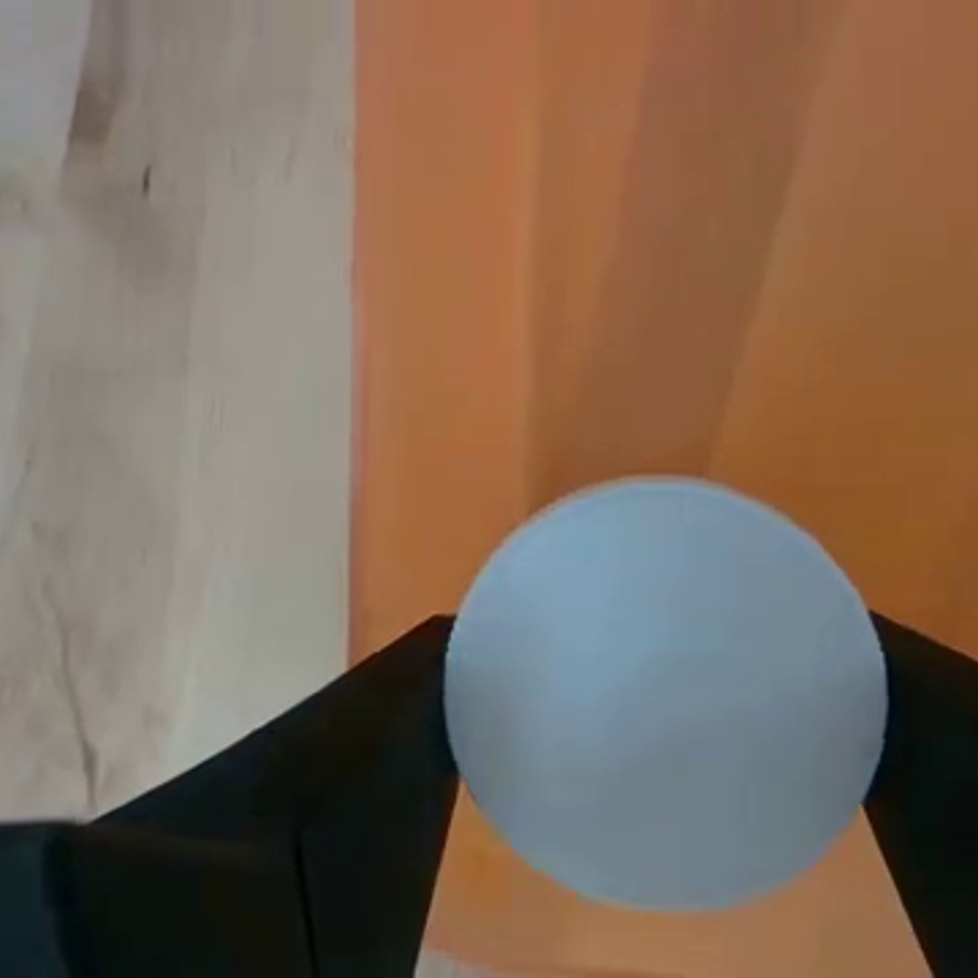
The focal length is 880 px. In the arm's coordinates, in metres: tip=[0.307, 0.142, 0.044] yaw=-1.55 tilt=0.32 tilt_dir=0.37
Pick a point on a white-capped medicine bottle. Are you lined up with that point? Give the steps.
White-capped medicine bottle: pixel (666, 688)
Going straight down, the gripper lands at: (643, 650)
Error right in the image ≈ 0.003 m
Error up in the image ≈ 0.002 m
Image right, in the arm's axes = (cos(yaw), sin(yaw)) = (cos(-1.55), sin(-1.55)) = (0.021, -1.000)
Image up, in the arm's axes = (-sin(yaw), cos(yaw)) = (1.000, 0.021)
Move = error right × image right + error up × image up = 0.003 × (0.021, -1.000) + 0.002 × (1.000, 0.021) = (0.002, -0.003) m
New position = tip + move = (0.307, 0.142) + (0.002, -0.003) = (0.309, 0.139) m
Length of the move = √(0.002² + (-0.003)²) = 0.004 m
Lined up (within 0.02 m)? 0.004 < 0.02, so yes
